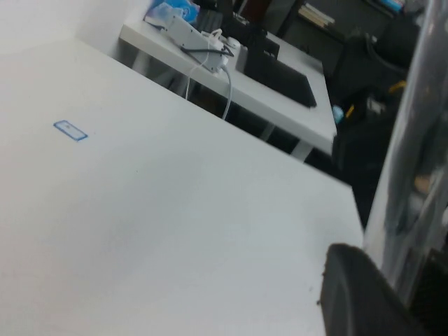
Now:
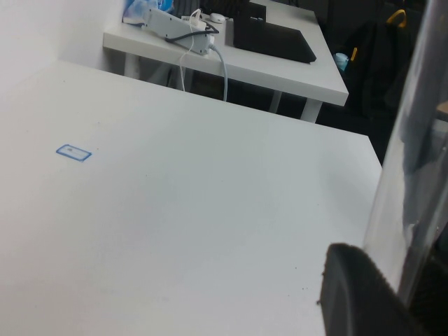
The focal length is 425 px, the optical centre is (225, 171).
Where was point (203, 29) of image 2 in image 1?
[219, 49]
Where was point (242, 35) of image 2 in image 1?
[253, 65]
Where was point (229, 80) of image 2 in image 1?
[231, 102]
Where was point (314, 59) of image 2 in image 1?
[315, 105]
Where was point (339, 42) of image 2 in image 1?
[339, 96]
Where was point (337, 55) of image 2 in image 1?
[334, 108]
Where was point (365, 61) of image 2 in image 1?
[358, 121]
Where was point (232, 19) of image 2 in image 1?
[246, 48]
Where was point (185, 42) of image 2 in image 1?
[199, 56]
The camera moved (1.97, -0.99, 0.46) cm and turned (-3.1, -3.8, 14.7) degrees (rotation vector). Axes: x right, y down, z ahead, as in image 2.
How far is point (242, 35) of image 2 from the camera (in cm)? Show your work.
Same point in image 1: (253, 65)
Lens distortion: small
With the camera's turn undone = (253, 65) rotated by (3.1, 3.8, -14.7) degrees = (250, 33)
Parallax in x = 250 - 242 = 8 px, too small to triangulate
Depth ≈ 100.2 cm
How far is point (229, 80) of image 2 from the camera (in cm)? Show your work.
Same point in image 1: (231, 102)
Lens distortion: small
With the camera's turn undone = (231, 102) rotated by (3.1, 3.8, -14.7) degrees = (238, 75)
Parallax in x = 238 - 229 = 9 px, too small to triangulate
Depth ≈ 87.8 cm
